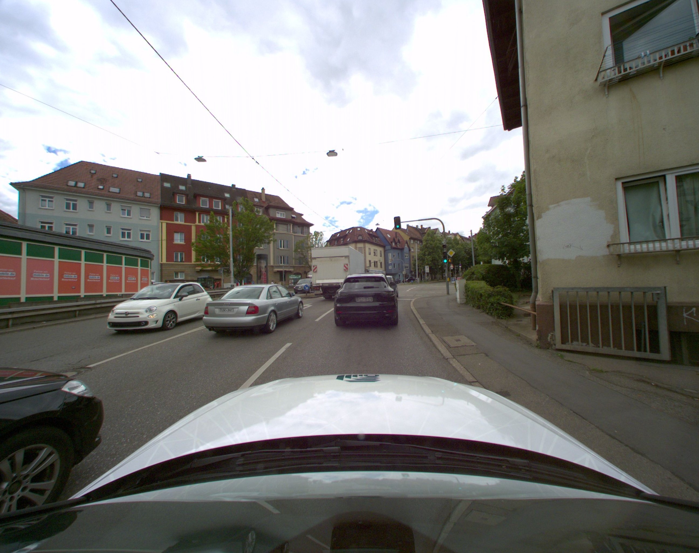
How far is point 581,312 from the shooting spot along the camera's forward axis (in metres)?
4.66

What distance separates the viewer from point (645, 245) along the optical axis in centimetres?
429

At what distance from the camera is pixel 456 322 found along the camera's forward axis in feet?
24.7

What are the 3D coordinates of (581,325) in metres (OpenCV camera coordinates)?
(4.05, 0.89, 4.66)

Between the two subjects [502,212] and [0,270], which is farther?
[502,212]

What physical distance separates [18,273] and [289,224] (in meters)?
45.0

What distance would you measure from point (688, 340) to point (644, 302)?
0.75 m

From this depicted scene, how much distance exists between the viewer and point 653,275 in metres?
4.28

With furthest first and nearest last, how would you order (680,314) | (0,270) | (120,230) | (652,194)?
(120,230) > (0,270) > (652,194) > (680,314)

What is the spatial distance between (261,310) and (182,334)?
8.48ft

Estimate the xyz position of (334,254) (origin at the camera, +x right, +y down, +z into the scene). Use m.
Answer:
(-1.30, -1.28, 16.78)

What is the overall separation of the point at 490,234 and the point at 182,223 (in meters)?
46.3

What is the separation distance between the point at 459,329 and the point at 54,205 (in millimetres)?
52147

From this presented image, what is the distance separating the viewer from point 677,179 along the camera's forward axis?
166 inches

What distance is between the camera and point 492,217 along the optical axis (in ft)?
53.3

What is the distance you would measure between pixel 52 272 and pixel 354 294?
1419 cm

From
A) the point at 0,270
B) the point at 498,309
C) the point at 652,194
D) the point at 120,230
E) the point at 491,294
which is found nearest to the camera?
the point at 652,194

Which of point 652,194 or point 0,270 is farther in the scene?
point 0,270

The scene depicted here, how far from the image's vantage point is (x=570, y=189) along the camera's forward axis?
16.0ft

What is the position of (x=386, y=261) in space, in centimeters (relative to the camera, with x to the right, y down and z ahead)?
(963, -381, 7742)

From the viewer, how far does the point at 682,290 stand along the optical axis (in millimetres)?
4077

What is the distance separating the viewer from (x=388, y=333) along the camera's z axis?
710 cm

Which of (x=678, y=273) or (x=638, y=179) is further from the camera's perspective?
(x=638, y=179)
